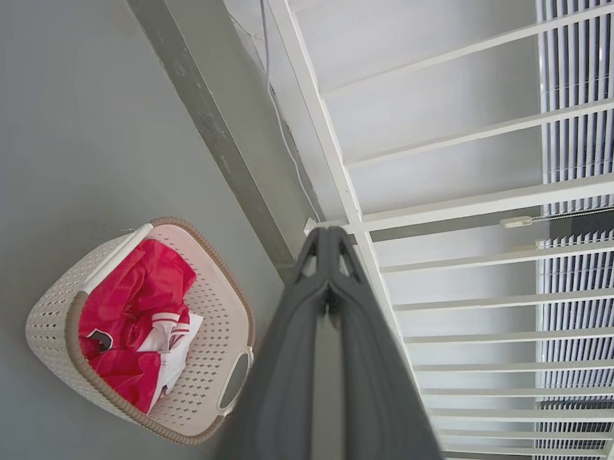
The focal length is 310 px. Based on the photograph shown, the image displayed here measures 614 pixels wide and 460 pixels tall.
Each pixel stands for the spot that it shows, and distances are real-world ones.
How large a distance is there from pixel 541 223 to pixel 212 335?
3.208 ft

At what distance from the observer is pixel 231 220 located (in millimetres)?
790

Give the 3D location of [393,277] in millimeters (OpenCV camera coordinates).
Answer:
(313, 172, 1136)

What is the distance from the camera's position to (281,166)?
92.0 centimetres

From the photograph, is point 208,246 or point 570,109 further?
point 570,109

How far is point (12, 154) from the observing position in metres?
0.396

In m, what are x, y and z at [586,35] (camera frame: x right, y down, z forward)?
(0.571, -0.398, 0.583)

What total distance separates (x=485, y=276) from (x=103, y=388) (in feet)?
3.668

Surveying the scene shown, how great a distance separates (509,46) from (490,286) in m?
0.764

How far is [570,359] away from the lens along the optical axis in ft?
3.525

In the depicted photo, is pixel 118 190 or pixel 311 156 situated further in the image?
pixel 311 156

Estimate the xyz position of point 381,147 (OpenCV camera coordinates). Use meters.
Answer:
(0.252, -0.281, 1.043)

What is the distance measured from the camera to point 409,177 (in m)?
1.053

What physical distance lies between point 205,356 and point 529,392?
1.288m

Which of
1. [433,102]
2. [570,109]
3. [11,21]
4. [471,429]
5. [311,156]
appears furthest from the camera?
[471,429]

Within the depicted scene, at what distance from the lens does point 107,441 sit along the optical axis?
44.8cm

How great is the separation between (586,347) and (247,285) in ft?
3.806

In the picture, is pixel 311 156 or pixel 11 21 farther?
pixel 311 156

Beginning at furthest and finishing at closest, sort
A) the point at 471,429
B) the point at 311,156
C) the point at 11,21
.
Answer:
the point at 471,429, the point at 311,156, the point at 11,21

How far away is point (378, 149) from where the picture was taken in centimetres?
105.1

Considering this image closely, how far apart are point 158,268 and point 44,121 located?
264 millimetres

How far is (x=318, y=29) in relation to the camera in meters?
0.879

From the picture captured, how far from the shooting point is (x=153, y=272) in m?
0.457
